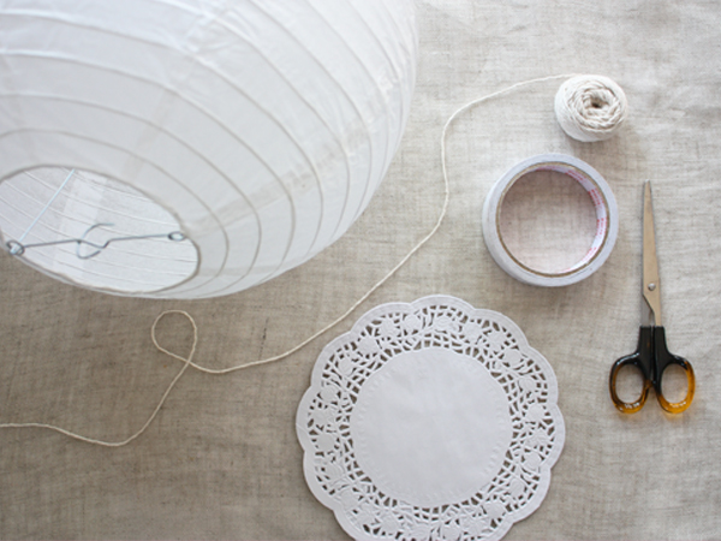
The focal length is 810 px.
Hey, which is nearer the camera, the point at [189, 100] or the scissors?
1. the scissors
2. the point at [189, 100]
2. the point at [189, 100]
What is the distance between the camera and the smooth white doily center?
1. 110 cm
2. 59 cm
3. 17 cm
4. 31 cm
2. 59 cm
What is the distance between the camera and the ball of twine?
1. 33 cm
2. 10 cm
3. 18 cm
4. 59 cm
4. 59 cm
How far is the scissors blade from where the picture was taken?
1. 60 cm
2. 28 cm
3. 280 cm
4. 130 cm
1. 60 cm
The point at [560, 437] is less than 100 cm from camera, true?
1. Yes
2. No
1. Yes
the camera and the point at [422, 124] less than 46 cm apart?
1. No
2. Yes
1. No
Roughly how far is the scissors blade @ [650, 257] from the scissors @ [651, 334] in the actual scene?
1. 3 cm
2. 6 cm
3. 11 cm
2. 6 cm
